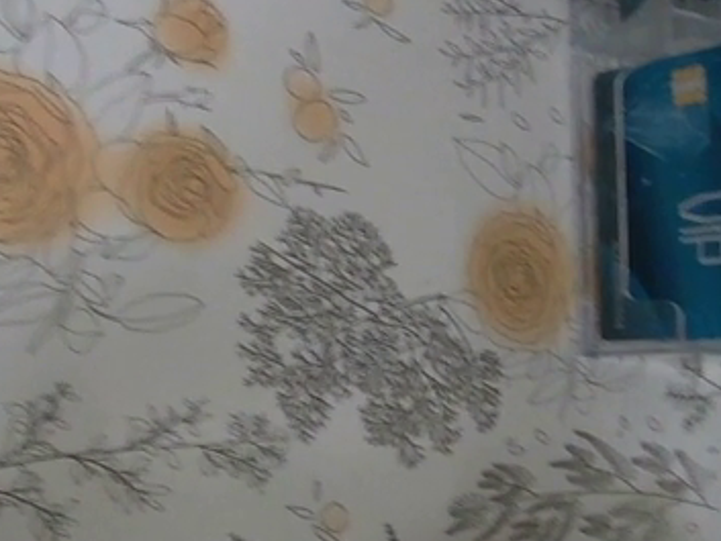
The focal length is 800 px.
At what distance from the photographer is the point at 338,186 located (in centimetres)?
21.2

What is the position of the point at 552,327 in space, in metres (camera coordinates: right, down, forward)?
(0.057, 0.017, 0.245)

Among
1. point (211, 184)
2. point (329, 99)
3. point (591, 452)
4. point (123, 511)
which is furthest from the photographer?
point (591, 452)

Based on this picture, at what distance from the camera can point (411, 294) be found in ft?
0.721

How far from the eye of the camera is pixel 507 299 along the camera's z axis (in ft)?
0.780

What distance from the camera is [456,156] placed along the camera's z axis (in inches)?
9.24

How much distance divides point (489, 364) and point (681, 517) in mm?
91

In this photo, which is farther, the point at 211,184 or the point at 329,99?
the point at 329,99

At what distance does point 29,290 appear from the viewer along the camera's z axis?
166 mm

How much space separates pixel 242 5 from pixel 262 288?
0.239 feet

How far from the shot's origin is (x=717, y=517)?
0.273 metres

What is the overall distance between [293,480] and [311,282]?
0.050 metres

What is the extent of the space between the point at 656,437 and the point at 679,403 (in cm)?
1.6

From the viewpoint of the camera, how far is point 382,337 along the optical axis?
21.3cm

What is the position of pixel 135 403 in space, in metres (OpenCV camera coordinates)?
(-0.051, 0.030, 0.175)

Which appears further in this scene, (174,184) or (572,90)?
(572,90)

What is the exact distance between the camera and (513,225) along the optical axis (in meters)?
0.243
